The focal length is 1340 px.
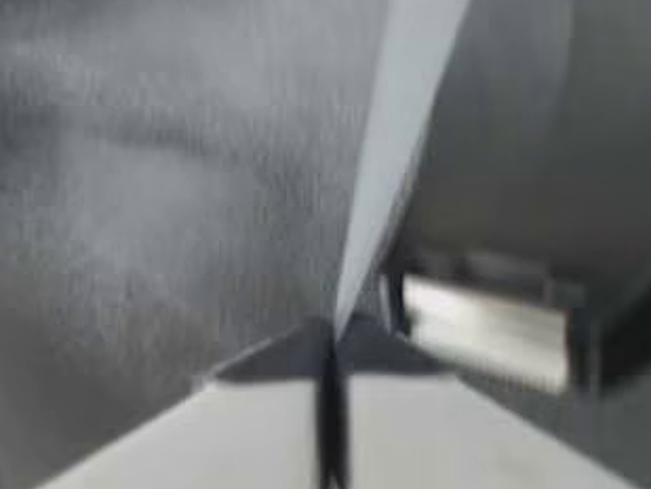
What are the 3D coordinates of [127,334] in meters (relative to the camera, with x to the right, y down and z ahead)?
(-0.052, 0.023, 0.351)

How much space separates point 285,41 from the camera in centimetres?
26.7

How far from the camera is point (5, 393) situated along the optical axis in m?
0.417

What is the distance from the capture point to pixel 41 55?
333 mm

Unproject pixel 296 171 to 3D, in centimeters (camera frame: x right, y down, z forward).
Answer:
(-0.6, -1.5, 28.0)

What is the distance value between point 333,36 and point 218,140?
0.048 m

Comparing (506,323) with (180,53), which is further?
(180,53)

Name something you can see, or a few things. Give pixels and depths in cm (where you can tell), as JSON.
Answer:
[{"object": "strip", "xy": [416, 47]}, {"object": "metal cutter blade", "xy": [489, 327], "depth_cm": 16.0}]

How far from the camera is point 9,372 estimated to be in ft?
1.344

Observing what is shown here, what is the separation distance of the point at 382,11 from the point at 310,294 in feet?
0.230

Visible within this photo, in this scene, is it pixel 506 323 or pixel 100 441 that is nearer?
pixel 506 323

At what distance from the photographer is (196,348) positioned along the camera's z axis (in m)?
0.331

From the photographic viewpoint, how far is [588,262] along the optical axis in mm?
155

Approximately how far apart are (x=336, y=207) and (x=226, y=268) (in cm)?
4.5

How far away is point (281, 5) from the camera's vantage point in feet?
0.868

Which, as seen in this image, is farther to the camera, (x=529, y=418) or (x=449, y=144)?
(x=529, y=418)

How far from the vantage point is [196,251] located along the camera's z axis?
1.037 feet

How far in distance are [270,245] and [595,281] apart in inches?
5.81
